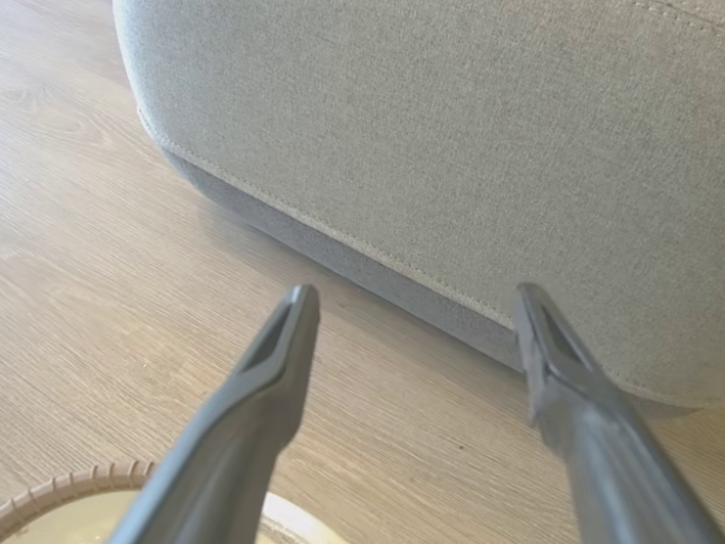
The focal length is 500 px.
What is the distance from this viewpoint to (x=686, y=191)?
0.770 feet

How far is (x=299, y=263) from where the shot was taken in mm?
535

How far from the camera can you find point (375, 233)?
1.236ft

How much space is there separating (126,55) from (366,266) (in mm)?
267

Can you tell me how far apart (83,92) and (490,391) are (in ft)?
2.148

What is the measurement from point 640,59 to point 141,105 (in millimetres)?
408

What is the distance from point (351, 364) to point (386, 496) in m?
0.117

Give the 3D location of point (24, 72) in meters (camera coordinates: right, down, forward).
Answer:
(-0.464, -0.276, 0.723)

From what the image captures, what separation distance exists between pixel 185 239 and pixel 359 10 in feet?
1.101

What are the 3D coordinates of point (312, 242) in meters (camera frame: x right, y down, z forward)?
(-0.043, -0.026, 0.445)

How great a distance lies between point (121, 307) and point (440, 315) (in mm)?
287

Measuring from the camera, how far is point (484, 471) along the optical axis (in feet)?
1.319

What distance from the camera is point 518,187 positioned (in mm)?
285

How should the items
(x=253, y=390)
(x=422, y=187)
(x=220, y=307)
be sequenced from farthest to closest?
1. (x=220, y=307)
2. (x=422, y=187)
3. (x=253, y=390)

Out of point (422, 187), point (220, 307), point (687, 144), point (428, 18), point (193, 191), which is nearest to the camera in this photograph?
point (687, 144)

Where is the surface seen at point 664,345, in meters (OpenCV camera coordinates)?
(0.188, 0.047, 0.294)

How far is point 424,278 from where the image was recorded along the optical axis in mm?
376

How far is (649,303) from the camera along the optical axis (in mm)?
281

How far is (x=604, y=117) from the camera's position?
0.240 m

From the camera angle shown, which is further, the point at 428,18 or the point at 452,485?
the point at 452,485

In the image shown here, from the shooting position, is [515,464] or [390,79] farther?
[515,464]

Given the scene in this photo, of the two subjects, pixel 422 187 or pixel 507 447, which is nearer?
pixel 422 187

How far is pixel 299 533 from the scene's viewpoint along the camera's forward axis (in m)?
0.202
